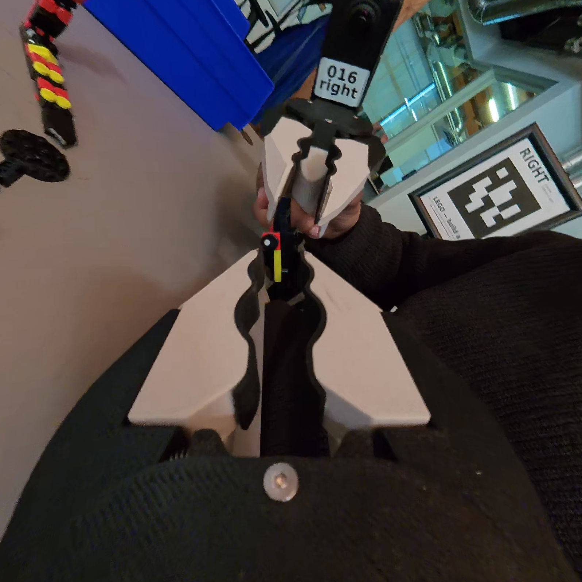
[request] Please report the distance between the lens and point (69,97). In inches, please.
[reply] 8.2
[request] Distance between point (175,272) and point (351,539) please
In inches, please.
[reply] 8.0
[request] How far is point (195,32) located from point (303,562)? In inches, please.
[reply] 16.6
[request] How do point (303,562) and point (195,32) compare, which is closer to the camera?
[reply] point (303,562)
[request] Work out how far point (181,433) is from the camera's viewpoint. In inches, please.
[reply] 2.5
